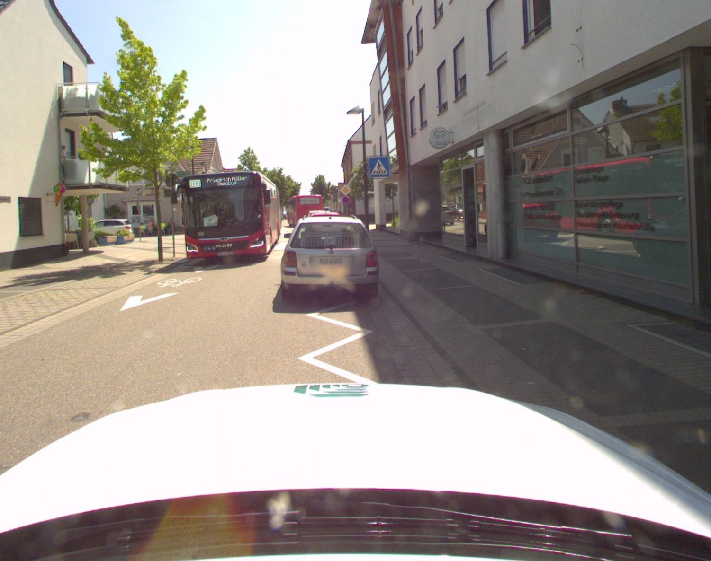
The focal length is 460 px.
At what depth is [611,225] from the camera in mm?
7251

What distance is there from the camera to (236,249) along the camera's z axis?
47.0 feet

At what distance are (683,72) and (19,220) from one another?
18362mm

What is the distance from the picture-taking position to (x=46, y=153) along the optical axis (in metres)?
16.4

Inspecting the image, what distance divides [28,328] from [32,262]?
1154 centimetres

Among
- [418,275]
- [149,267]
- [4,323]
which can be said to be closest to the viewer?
[4,323]

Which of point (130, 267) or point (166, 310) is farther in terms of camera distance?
point (130, 267)

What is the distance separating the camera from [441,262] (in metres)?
12.2

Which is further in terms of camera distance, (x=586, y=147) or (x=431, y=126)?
(x=431, y=126)

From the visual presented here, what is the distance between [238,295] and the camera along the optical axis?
8591 millimetres

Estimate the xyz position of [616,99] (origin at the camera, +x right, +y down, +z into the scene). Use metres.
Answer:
(4.54, -3.14, 7.96)

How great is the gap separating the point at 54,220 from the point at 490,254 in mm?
16294

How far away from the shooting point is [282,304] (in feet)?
25.3

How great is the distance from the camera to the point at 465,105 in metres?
11.7

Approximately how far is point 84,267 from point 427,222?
13.1 meters

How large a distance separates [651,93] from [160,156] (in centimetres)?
1358

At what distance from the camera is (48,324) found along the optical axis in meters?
6.82

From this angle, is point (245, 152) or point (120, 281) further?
point (245, 152)

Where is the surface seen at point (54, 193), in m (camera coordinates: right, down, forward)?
(-11.82, -3.34, 16.92)

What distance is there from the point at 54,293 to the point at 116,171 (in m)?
8.06

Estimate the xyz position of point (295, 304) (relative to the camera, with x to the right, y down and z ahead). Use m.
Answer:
(-1.03, 0.37, 7.75)

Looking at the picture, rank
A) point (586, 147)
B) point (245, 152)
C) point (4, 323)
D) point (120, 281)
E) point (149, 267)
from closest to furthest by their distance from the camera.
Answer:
point (4, 323) → point (586, 147) → point (120, 281) → point (149, 267) → point (245, 152)

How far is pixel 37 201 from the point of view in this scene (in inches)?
631
